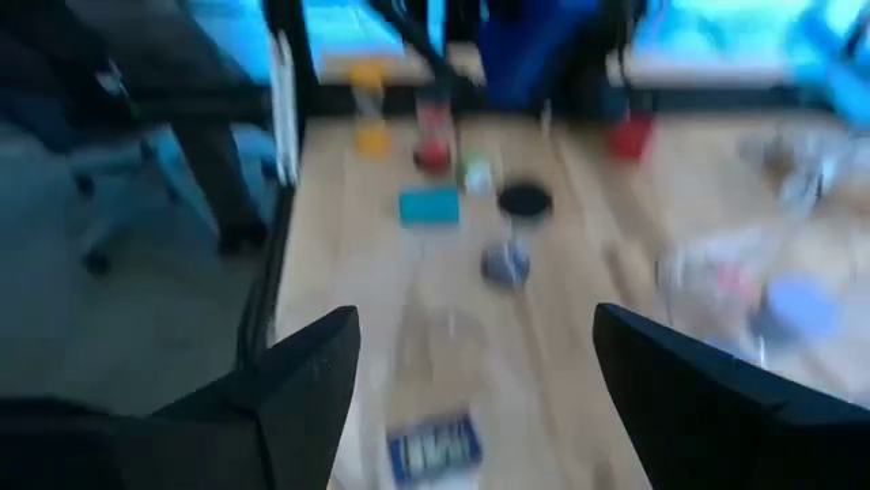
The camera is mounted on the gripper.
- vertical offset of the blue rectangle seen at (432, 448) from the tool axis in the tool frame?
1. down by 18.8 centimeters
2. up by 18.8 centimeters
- 1
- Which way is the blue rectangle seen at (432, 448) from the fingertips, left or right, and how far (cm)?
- left by 1.9 centimeters
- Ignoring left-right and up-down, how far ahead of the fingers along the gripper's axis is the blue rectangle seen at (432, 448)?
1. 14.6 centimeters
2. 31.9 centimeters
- 1
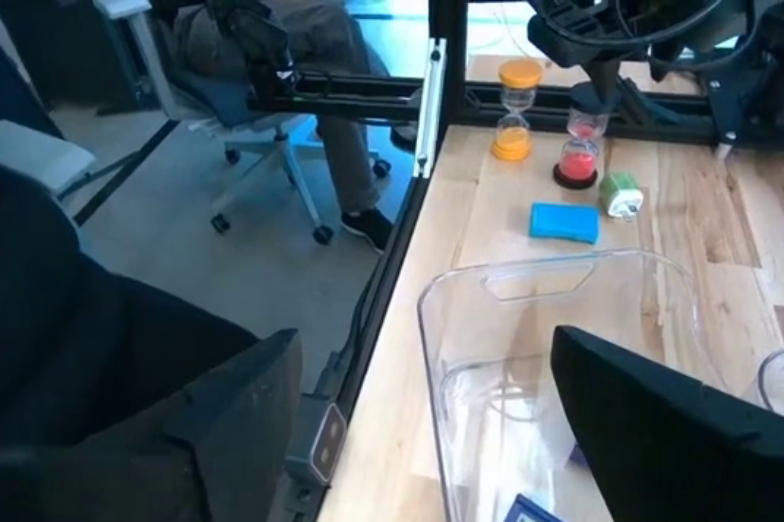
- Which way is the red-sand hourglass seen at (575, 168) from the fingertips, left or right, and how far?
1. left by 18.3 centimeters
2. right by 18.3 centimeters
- 2
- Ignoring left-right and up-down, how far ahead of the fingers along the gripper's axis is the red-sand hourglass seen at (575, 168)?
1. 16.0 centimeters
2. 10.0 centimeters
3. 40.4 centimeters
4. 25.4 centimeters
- 3
